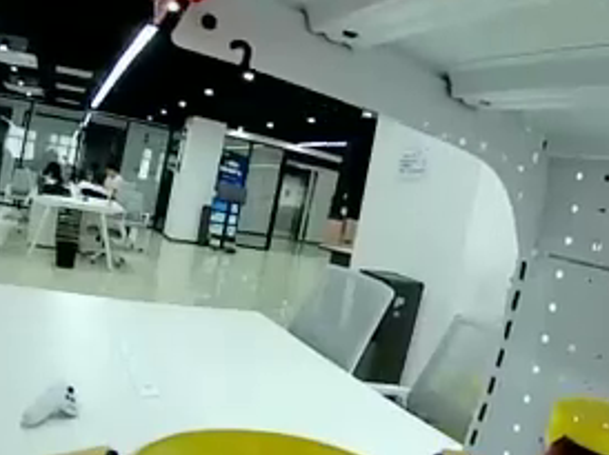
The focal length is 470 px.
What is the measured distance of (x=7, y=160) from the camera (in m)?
5.671

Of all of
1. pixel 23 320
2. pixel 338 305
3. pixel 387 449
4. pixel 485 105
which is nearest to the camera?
pixel 485 105

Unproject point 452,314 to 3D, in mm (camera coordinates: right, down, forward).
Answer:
(856, 497, 2584)

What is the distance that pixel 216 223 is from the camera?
18.956 feet

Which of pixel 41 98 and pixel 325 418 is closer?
pixel 325 418

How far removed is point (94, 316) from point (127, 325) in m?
0.112

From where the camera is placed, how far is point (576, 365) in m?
0.284

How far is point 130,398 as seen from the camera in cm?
84.8

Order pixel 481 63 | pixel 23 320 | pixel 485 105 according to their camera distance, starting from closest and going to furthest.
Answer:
pixel 481 63
pixel 485 105
pixel 23 320

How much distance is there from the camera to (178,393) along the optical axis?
3.037 ft

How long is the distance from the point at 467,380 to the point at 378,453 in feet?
2.623

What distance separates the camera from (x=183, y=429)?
780mm

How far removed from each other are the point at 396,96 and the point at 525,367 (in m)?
0.229

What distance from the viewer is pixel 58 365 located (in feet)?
2.950

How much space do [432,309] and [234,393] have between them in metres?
1.962

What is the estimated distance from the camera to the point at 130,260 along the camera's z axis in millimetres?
5522

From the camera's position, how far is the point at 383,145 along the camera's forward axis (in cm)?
337.3

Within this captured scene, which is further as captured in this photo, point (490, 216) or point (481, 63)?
point (490, 216)

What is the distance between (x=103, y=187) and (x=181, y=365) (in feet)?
17.449

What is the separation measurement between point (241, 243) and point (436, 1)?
572.6 centimetres

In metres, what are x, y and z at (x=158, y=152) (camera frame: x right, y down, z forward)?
(-1.955, -1.026, 6.062)

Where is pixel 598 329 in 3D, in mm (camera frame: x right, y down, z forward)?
(206, 70, 275)

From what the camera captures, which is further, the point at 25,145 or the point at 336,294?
the point at 25,145
